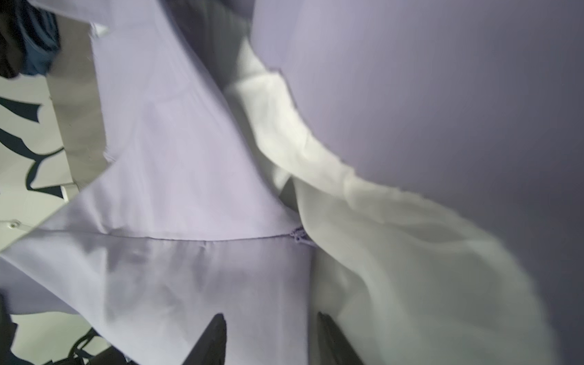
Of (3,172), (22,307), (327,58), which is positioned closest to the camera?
(327,58)

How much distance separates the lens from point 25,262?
0.20 metres

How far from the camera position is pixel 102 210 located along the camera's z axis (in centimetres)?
20.4

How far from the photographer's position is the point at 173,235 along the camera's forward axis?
0.550 ft

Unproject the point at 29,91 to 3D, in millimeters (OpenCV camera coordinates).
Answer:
(-613, -197, 499)

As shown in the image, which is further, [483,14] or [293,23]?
[293,23]

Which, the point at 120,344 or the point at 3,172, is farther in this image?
the point at 3,172

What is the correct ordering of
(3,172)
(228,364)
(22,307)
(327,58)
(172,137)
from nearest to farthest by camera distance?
(327,58), (228,364), (172,137), (22,307), (3,172)

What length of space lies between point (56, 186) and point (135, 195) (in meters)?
0.59

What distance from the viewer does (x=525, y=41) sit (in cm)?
6.1

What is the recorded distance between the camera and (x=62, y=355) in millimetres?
560

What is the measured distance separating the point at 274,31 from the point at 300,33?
0.040ft

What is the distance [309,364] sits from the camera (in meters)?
0.10

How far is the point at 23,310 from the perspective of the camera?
23.3cm

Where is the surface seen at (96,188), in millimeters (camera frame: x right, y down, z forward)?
(-185, 5, 204)

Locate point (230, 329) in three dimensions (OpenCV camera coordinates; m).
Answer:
(-0.033, 0.072, 0.117)

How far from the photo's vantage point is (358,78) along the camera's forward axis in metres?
0.08

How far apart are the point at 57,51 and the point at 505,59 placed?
55.2 centimetres

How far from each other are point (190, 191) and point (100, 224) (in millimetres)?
136

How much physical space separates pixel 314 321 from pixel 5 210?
77.0cm

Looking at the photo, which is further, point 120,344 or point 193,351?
point 120,344

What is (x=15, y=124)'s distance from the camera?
1.595ft
